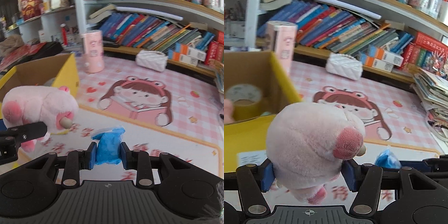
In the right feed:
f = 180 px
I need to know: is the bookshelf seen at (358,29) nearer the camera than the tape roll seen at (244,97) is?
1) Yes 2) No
2) No
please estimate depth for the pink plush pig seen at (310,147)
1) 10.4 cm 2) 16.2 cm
1) 10.4 cm
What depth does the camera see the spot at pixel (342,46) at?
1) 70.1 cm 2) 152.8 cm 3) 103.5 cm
1) 70.1 cm
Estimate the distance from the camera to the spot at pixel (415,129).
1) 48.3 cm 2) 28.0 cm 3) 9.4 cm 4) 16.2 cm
1) 48.3 cm
